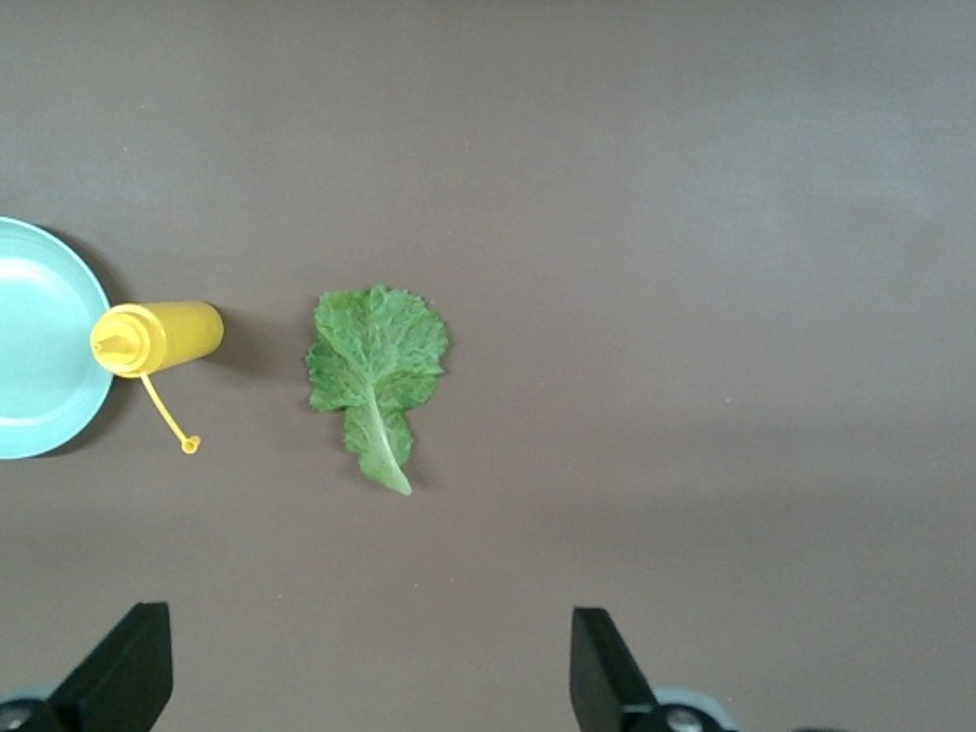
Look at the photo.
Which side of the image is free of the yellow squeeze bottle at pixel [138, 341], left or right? Right.
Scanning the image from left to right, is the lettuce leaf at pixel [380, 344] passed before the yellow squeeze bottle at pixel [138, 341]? No.
